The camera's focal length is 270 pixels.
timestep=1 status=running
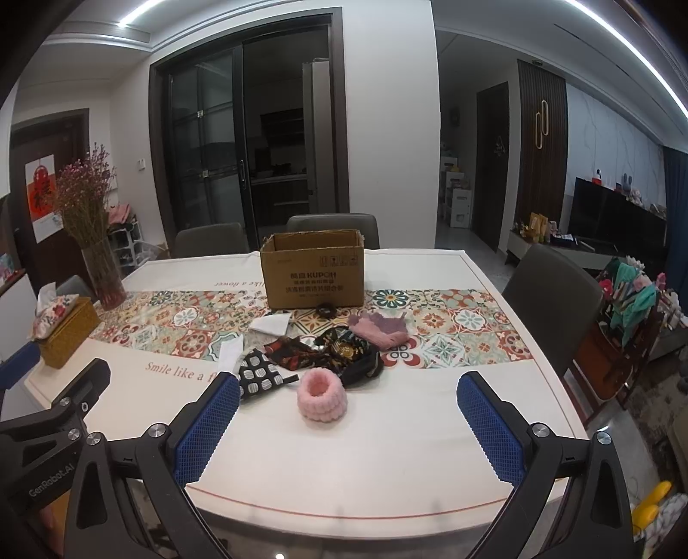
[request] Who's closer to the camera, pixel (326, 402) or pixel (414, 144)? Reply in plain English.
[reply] That's pixel (326, 402).
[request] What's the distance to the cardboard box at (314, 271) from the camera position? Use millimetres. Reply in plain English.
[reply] The depth is 583 millimetres.
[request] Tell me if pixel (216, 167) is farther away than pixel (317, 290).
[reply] Yes
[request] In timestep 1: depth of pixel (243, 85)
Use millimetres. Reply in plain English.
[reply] About 1330 millimetres.
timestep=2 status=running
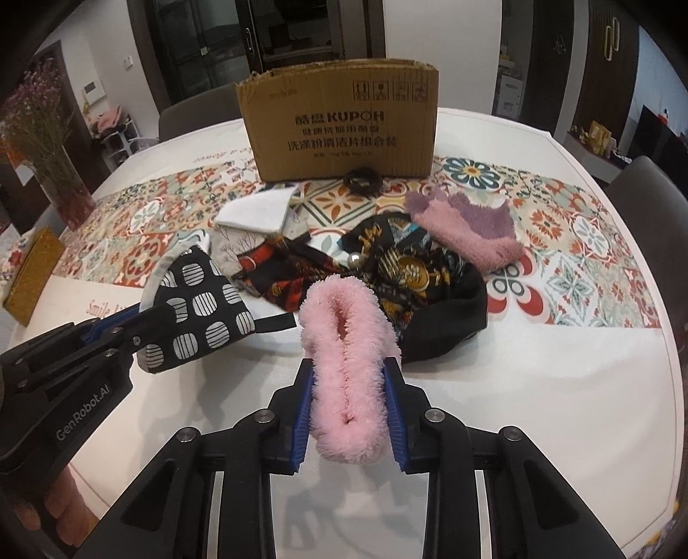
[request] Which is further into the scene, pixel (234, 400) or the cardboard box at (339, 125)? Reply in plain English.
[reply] That would be the cardboard box at (339, 125).
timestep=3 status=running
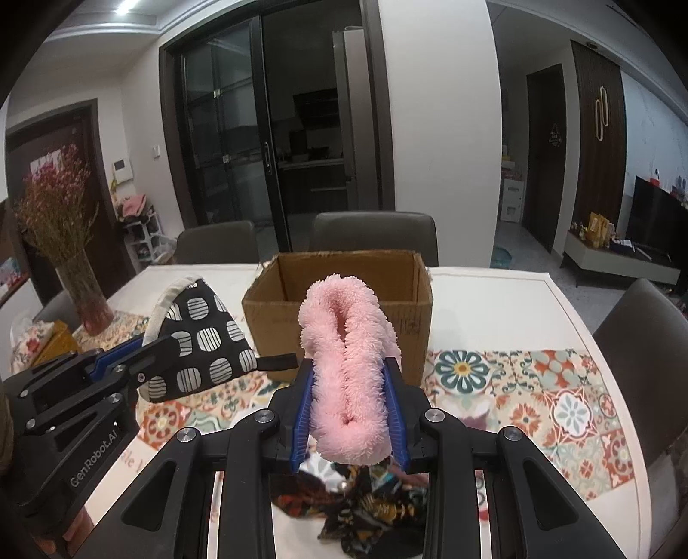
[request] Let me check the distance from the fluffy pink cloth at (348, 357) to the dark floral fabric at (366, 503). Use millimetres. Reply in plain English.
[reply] About 208 millimetres apart.
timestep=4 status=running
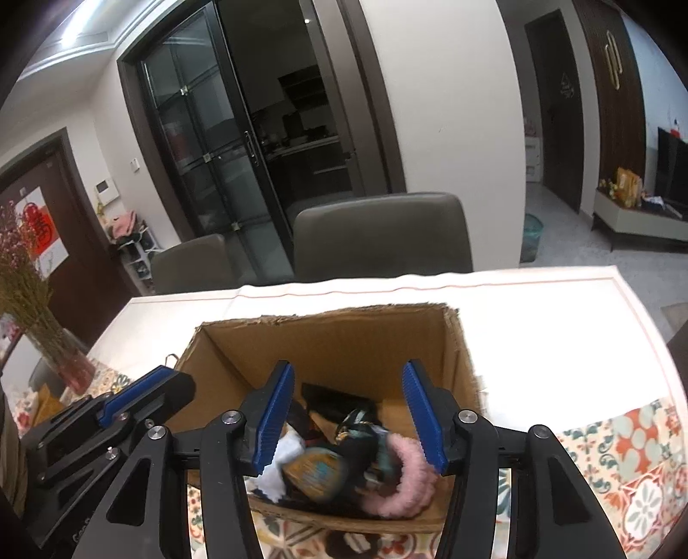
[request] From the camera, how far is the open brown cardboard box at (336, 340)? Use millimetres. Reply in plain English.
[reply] 219 millimetres.
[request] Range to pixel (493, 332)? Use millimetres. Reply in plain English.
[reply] The camera is 327 millimetres from pixel (493, 332).
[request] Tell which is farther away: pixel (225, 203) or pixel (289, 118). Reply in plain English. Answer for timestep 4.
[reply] Probably pixel (289, 118).
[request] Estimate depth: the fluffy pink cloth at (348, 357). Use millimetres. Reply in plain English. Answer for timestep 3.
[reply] 109 millimetres.
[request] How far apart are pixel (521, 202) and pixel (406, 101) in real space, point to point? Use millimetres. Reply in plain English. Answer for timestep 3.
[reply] Approximately 2700 millimetres.
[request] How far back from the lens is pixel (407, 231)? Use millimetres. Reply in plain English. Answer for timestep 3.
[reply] 715 millimetres from the camera.
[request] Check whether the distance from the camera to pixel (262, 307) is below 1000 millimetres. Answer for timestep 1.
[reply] Yes
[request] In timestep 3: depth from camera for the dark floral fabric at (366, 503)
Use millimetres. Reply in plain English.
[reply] Roughly 207 millimetres from the viewpoint.
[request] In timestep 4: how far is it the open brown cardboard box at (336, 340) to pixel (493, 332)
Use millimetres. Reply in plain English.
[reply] Just about 238 millimetres.
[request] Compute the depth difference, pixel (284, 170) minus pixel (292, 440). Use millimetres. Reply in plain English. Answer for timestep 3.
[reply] By about 3187 millimetres.
